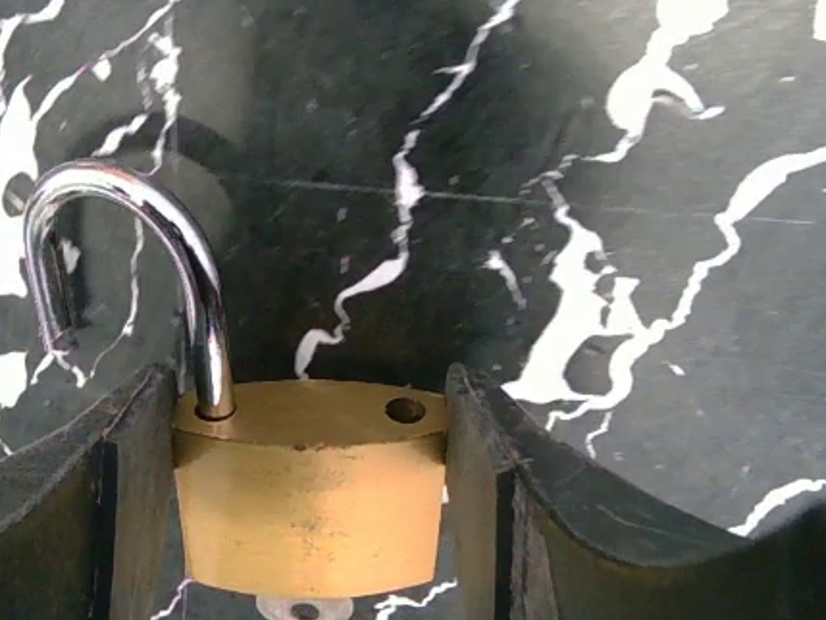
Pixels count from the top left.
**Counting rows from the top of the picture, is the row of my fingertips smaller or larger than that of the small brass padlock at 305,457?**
The row number is smaller for the fingertips.

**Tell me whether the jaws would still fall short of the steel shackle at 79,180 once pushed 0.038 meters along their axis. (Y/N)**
N.

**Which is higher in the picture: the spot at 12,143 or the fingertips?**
In the picture, the spot at 12,143 appears higher than the fingertips.

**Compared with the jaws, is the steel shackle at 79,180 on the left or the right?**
To line up with the steel shackle at 79,180, the gripper must shift left.

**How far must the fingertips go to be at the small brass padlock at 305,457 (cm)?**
The separation between the fingertips and the small brass padlock at 305,457 measures 1.7 centimeters.

